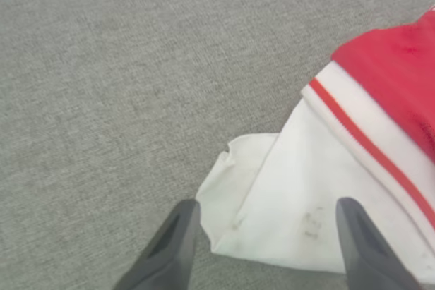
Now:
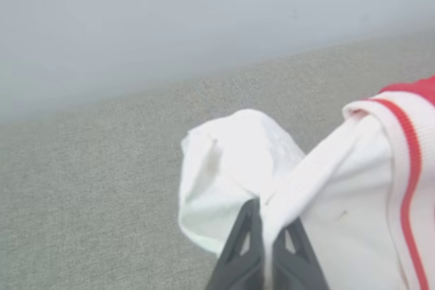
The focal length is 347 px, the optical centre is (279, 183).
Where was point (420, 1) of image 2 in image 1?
out of view
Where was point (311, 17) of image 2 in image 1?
out of view
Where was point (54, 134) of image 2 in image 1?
out of view
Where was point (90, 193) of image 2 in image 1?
out of view
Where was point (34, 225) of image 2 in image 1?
out of view
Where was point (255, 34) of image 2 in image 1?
out of view
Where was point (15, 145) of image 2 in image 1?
out of view
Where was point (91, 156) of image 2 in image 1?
out of view
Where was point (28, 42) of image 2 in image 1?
out of view
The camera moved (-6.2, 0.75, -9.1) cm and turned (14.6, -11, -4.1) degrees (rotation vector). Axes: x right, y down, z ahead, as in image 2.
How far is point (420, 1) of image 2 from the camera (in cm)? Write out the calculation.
Same point in image 1: out of view, so can't triangulate
Depth ≈ 56.8 cm
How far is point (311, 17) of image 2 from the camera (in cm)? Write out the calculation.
Same point in image 1: out of view, so can't triangulate
Depth ≈ 52.5 cm
